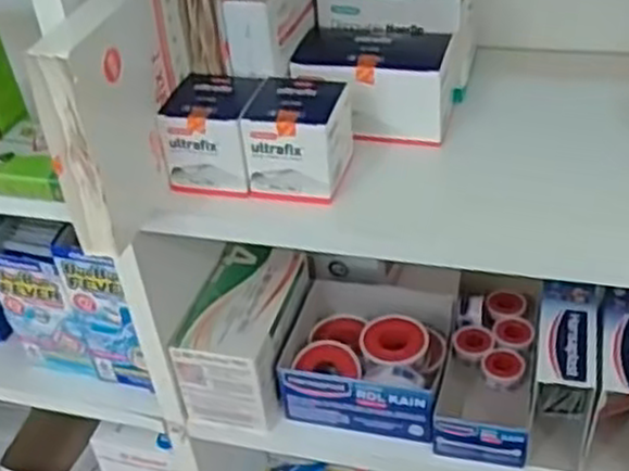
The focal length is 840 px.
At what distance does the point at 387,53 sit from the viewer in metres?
0.556

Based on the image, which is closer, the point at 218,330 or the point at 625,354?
the point at 625,354

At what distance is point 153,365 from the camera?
0.643 meters

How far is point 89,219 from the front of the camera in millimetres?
492

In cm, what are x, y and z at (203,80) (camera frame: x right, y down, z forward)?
(-7.3, -10.2, 55.4)

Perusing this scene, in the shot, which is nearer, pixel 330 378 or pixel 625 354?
pixel 625 354

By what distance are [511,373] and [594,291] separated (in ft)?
0.313

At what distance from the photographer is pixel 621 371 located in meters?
0.561

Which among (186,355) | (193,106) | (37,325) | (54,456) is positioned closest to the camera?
(193,106)

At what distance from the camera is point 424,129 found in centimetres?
56.3

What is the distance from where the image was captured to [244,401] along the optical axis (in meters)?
0.647

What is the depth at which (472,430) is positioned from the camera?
60.9 centimetres

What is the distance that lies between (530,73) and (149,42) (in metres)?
0.271

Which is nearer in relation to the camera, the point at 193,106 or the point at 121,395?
the point at 193,106

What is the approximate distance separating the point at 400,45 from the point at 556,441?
12.60 inches

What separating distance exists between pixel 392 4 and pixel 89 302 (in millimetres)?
323

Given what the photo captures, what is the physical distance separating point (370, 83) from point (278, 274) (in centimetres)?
19.9

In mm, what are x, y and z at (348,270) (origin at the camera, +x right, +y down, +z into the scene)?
(30, 31, 743)

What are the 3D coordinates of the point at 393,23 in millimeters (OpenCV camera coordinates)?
(55, -148, 585)

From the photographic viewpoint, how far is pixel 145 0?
0.497m

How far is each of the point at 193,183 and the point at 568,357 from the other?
28.1 cm

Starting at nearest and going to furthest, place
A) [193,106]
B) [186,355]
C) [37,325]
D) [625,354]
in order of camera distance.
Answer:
1. [193,106]
2. [625,354]
3. [186,355]
4. [37,325]

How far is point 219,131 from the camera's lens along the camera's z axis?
522mm
